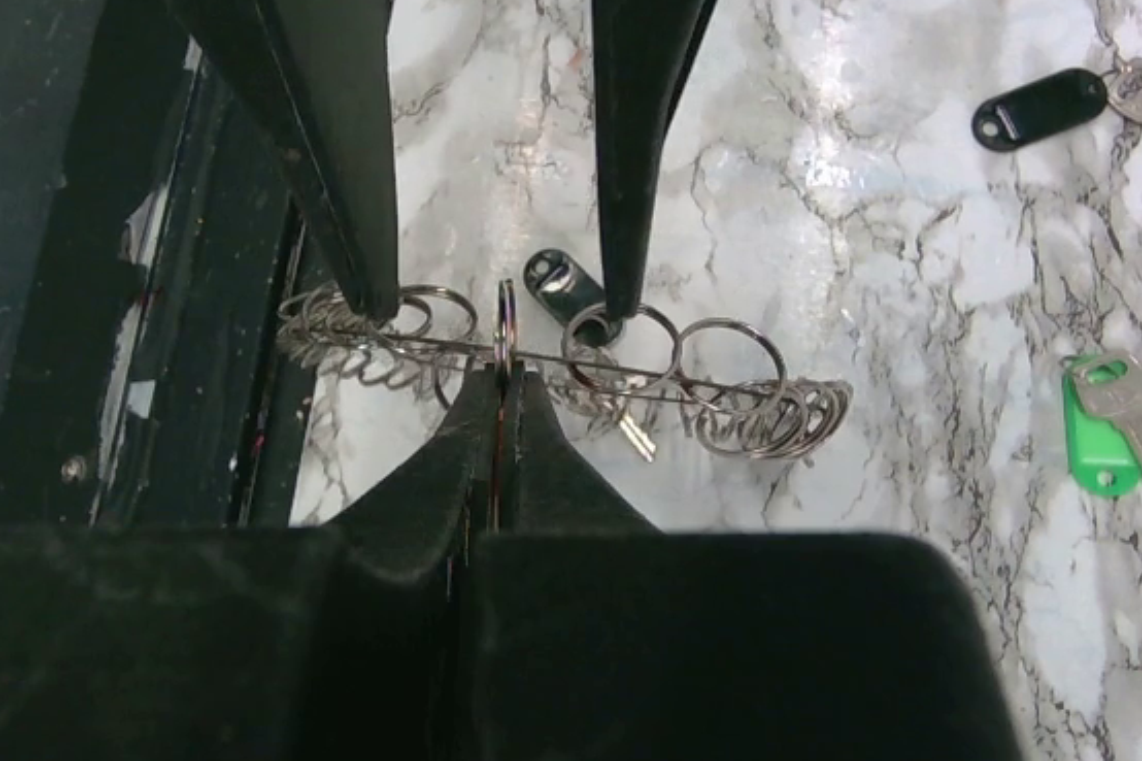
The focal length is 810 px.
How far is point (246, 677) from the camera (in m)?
0.03
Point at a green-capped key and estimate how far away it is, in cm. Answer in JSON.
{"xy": [1101, 460], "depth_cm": 27.9}
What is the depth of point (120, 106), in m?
0.39
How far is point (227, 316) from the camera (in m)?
0.36
